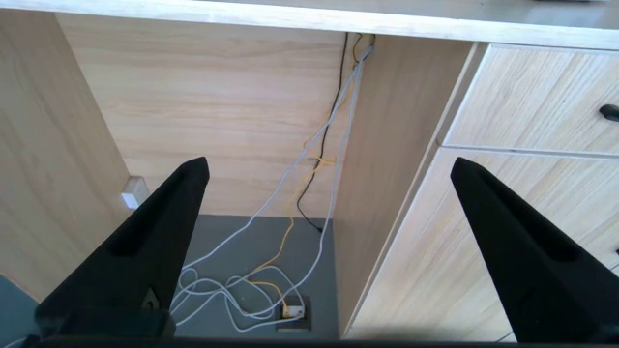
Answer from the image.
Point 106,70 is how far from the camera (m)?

about 0.854m

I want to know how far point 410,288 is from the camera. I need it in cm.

about 66.7cm

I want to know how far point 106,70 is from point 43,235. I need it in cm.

about 44.8cm

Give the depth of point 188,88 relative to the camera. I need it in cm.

about 89.3cm

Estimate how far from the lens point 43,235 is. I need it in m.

about 0.762m

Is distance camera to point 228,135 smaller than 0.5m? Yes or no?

no

